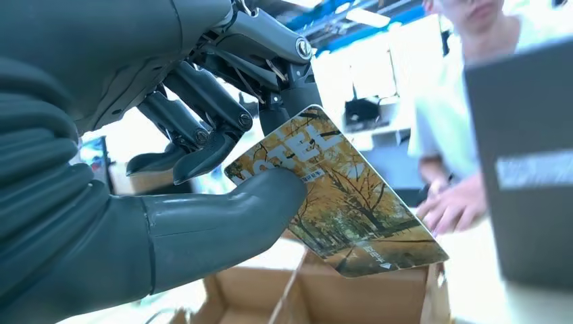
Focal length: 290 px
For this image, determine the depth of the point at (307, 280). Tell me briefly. Estimated at 19.1 cm.
